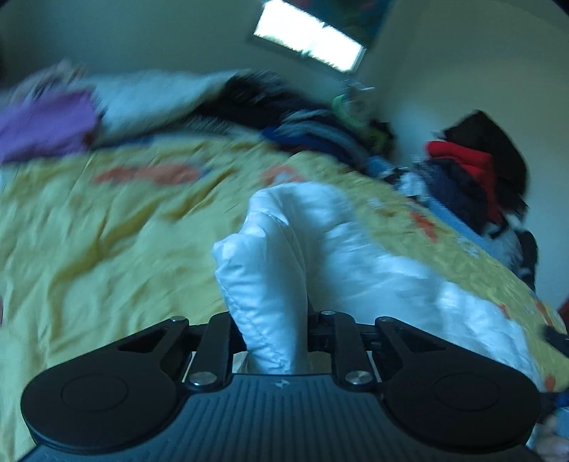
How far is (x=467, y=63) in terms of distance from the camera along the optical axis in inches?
64.46

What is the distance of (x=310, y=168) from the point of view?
0.550 m

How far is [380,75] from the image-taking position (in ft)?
7.515

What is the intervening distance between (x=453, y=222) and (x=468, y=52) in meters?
2.238

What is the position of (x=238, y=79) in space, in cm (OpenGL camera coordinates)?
(-15.0, 54.4, -80.1)

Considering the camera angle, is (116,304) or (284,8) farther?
(284,8)

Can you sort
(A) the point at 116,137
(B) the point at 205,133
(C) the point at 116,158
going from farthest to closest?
(B) the point at 205,133, (A) the point at 116,137, (C) the point at 116,158

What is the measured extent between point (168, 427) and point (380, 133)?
2718 millimetres

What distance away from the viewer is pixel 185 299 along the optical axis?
21.9cm

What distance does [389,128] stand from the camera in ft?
8.145

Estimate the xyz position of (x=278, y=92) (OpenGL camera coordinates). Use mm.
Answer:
(-9, 492, -821)

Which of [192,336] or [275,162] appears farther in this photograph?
[275,162]

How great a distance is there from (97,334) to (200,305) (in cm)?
9.5

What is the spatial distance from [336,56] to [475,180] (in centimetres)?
163.6

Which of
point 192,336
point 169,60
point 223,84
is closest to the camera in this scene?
point 192,336

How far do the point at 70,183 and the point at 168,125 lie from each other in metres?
0.418

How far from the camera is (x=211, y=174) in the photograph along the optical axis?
456 mm

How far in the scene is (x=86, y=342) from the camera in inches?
5.74

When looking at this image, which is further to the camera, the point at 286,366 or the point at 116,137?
the point at 116,137

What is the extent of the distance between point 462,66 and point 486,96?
41.0 centimetres

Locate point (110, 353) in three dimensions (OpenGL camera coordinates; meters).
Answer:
(-0.050, -0.035, -0.060)

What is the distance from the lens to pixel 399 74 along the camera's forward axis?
2.296 meters

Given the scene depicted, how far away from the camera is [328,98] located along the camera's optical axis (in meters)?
2.189
